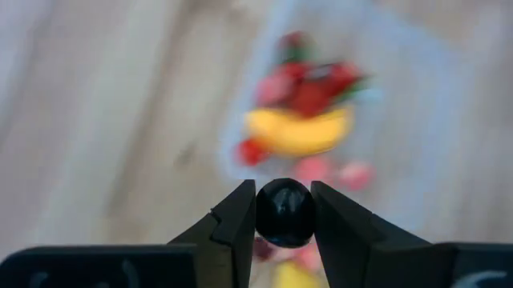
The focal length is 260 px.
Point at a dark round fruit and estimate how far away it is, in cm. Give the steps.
Pixel: (285, 206)
Edge pixels: (285, 178), (285, 246)
Size in the image = 246 - 178 = 68 px
True size ~ 2.4 cm
Distance = focal length * true size / size in the image = 260 * 2.4 / 68 = 9.2 cm
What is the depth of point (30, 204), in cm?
18.9
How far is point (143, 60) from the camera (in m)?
0.213
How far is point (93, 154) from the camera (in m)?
0.200
